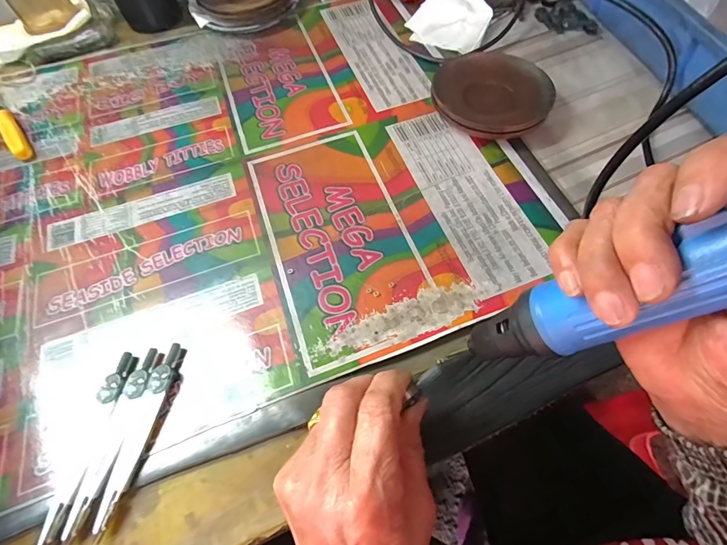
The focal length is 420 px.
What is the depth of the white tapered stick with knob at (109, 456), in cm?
26.2
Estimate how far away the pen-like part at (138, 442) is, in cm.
26.4
